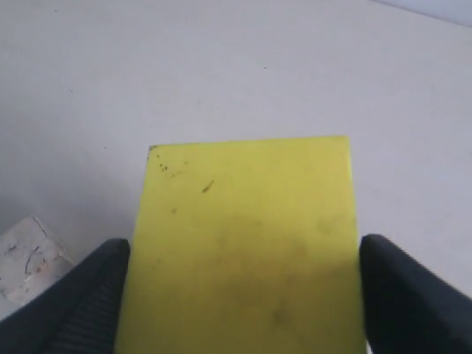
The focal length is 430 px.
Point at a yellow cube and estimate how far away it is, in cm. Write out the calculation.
Pixel: (243, 277)
Endpoints: (132, 253), (357, 253)
Apparent span = 357 − 132 = 225 px
True span ≈ 5.7 cm
Distance = focal length × true span / apparent span = 430 × 5.7 / 225 = 10.9 cm
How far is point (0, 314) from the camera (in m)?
0.303
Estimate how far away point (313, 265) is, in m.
0.103
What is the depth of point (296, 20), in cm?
43.8
